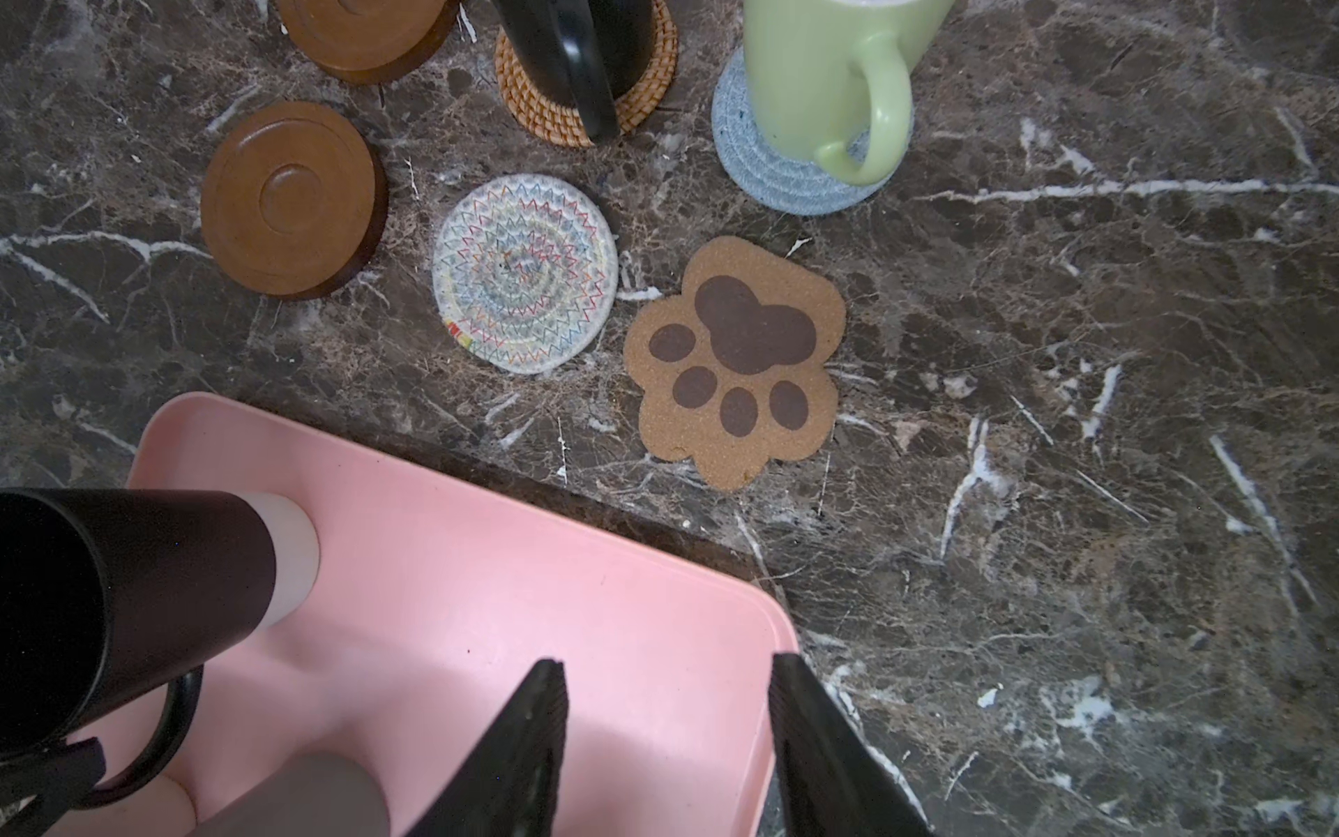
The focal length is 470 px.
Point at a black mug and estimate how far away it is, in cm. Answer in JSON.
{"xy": [141, 579], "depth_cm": 17.5}
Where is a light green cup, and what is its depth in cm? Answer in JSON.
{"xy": [830, 54], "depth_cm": 17.2}
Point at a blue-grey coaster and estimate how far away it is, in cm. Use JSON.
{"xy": [792, 187], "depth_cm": 25.4}
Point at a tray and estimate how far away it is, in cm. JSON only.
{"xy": [462, 582], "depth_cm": 25.7}
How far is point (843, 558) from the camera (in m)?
0.245
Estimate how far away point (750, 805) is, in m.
0.232
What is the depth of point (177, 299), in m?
0.286
